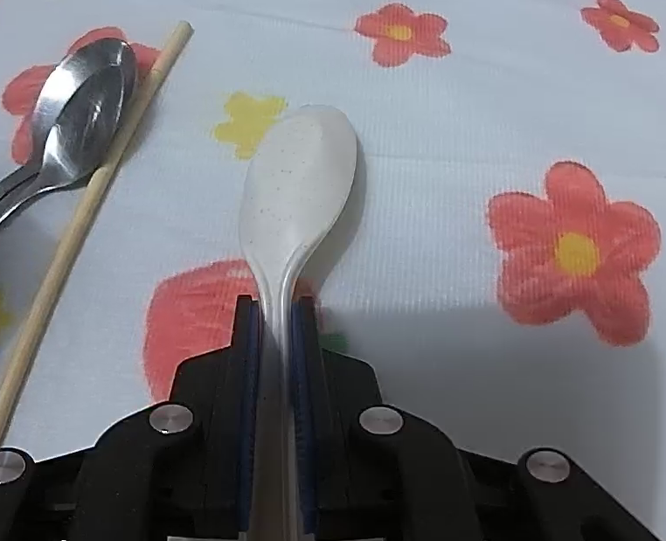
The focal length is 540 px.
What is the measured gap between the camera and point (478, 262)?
0.143m

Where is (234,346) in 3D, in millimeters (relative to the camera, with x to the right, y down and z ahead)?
(-19, 15, 105)

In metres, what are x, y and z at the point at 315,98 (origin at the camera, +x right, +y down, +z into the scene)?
(-0.005, -0.056, 0.170)

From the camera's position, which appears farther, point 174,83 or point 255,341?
point 174,83

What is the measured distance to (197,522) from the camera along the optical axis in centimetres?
7.1

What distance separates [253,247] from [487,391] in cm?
6.9

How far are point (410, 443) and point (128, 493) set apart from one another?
4.2cm

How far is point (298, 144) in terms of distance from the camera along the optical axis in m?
0.146

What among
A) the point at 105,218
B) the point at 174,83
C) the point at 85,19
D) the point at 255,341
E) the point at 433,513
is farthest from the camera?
the point at 85,19

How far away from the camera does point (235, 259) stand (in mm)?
147

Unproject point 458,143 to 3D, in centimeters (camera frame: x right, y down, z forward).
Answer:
(3.9, -3.8, 16.0)

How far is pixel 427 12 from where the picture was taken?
7.32 inches

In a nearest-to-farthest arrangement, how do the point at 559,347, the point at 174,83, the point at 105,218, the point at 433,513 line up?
the point at 433,513, the point at 559,347, the point at 105,218, the point at 174,83

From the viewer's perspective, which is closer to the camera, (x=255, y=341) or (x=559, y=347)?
(x=255, y=341)

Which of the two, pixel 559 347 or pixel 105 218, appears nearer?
pixel 559 347

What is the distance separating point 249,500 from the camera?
7.5 centimetres

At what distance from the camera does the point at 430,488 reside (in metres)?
0.071

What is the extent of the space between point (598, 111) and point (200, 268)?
0.139 meters

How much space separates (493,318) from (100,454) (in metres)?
0.101

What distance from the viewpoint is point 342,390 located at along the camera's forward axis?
0.097m

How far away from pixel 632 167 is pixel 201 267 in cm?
13.8

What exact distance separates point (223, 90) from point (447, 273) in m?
0.097

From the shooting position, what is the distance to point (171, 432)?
0.260ft
